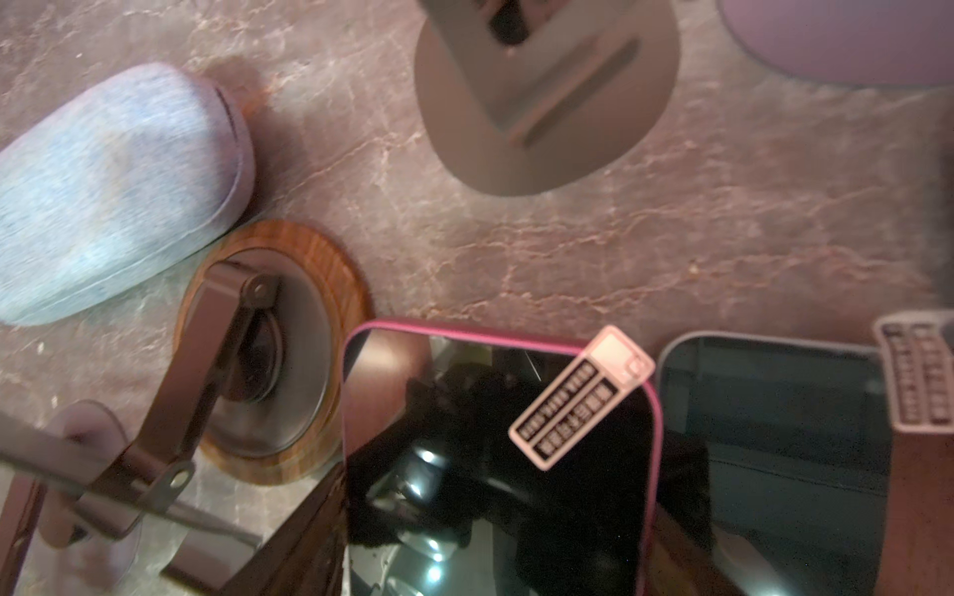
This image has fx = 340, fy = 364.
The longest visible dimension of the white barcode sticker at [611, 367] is 3cm.
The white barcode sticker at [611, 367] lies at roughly 6cm from the camera.
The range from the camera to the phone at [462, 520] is 8cm.
